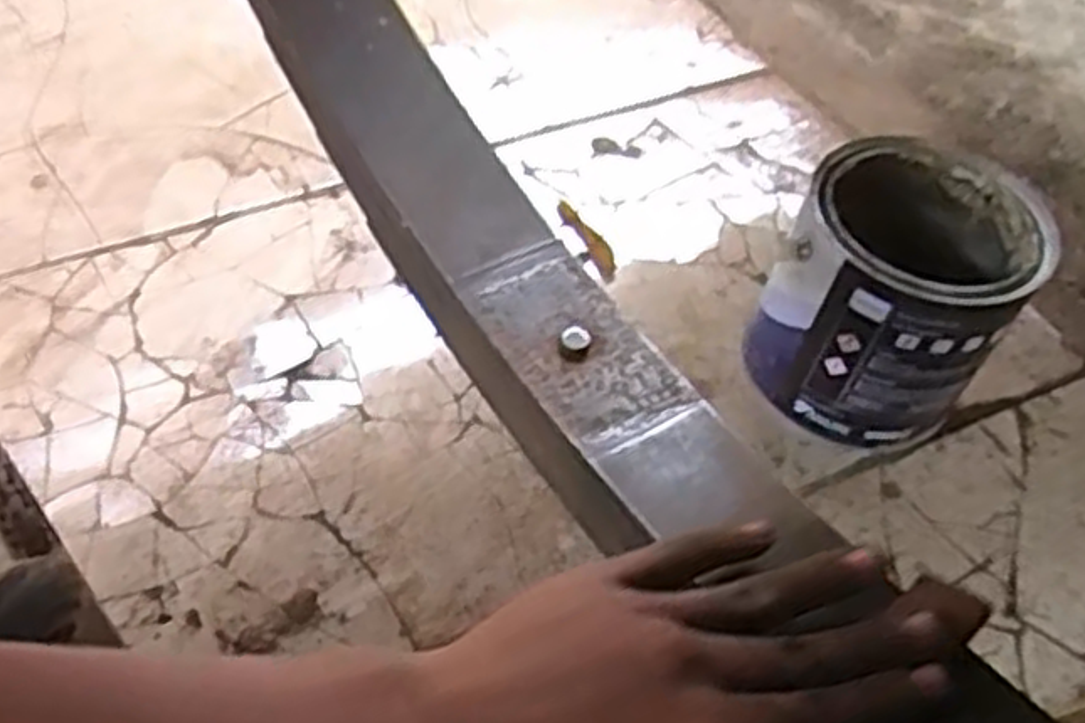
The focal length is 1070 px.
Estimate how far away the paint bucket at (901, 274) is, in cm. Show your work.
Edge pixels: (968, 153), (839, 443)
Actual size ≈ 22.0 cm
Size in the image = √((968 − 839)² + (443 − 153)²) = 317 px
Depth = focal length × actual size / size in the image = 1070 × 22.0 / 317 = 74.3 cm
